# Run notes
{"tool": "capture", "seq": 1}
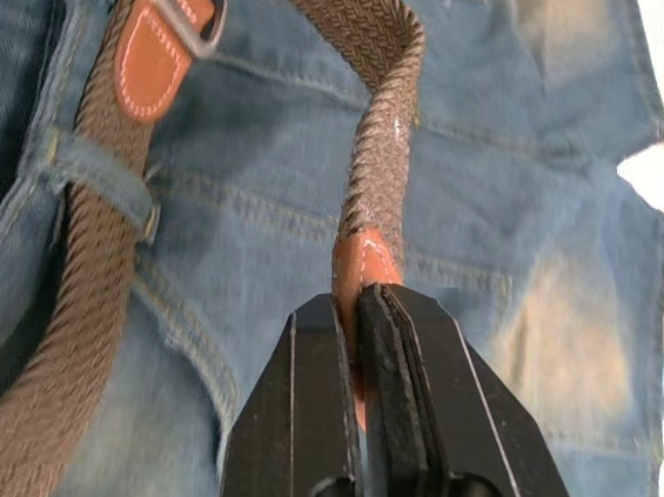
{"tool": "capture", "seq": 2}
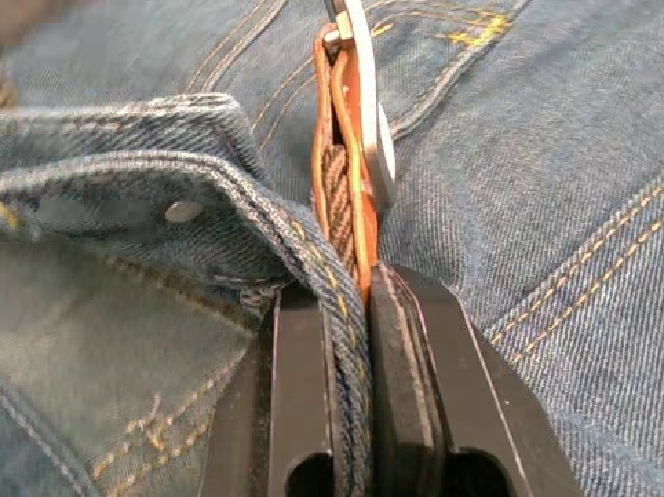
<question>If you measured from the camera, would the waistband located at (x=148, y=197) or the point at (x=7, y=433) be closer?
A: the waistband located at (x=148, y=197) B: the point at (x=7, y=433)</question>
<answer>A</answer>
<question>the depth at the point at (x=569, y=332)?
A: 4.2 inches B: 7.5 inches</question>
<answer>A</answer>
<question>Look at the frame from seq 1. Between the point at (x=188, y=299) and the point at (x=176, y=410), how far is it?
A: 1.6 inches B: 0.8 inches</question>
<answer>A</answer>
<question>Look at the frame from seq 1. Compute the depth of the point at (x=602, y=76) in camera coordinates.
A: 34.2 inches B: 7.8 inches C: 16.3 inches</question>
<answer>C</answer>
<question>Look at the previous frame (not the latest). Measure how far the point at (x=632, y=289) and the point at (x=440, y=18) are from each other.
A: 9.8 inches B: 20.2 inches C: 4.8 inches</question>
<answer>A</answer>
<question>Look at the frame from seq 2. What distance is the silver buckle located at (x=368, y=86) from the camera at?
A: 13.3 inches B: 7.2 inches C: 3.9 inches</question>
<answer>C</answer>
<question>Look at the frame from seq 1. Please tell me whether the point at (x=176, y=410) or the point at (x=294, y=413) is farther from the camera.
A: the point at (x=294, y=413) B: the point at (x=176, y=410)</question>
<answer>B</answer>
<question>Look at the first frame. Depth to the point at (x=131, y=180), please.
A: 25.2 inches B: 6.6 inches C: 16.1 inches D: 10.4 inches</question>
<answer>B</answer>
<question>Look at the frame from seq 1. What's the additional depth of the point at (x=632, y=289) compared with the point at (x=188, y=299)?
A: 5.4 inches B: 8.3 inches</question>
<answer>B</answer>
